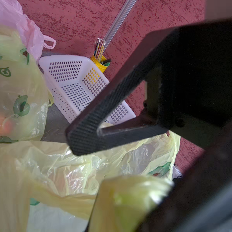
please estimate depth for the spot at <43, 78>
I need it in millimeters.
Roughly 290mm.

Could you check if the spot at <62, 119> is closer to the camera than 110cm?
Yes.

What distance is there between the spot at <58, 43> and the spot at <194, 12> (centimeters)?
Looks like 62.4cm.

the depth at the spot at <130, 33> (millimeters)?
The spot at <130, 33> sits about 746mm away.

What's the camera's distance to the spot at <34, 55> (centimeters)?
Roughly 32.6cm from the viewpoint.

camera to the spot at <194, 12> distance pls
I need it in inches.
Approximately 23.2in.

